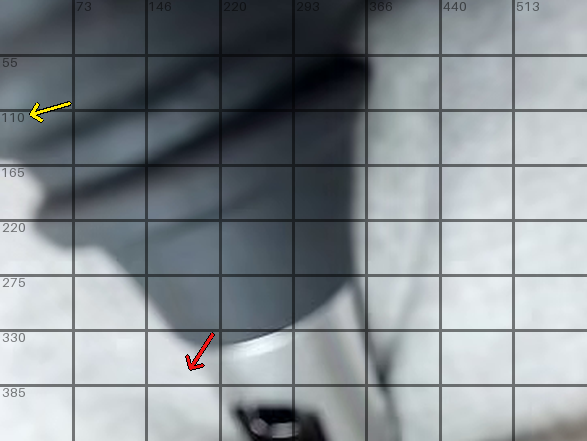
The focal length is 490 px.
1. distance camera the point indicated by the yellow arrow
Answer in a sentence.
The point indicated by the yellow arrow appears at a camera distance of 0.07 m.
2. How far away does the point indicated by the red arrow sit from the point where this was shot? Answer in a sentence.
The z-distance from the camera to the point indicated by the red arrow is 0.07 m.
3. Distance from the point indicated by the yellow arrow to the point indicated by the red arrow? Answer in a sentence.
A string stretched from the point indicated by the red arrow to the point indicated by the yellow arrow would measure 0.04 m.
